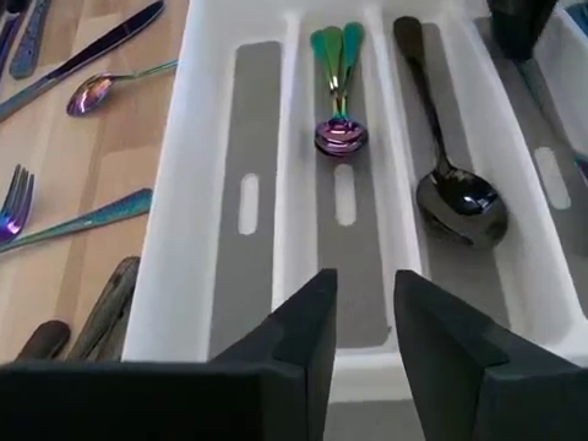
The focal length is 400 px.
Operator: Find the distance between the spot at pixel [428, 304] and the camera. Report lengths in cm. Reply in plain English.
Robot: The estimated depth of the spot at pixel [428, 304] from the camera is 8.0 cm.
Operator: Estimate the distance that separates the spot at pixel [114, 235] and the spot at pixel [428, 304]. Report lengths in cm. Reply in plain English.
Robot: Taking depth into account, the spot at pixel [114, 235] and the spot at pixel [428, 304] are 23.2 cm apart.
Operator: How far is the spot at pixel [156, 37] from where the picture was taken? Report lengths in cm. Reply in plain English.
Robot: From the lens, the spot at pixel [156, 37] is about 34.8 cm away.
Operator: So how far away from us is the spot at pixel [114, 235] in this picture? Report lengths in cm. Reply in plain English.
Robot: The z-distance from the camera to the spot at pixel [114, 235] is 26.3 cm.
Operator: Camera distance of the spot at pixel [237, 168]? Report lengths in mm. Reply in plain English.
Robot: The camera is separated from the spot at pixel [237, 168] by 257 mm.
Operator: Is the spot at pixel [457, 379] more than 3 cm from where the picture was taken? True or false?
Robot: True
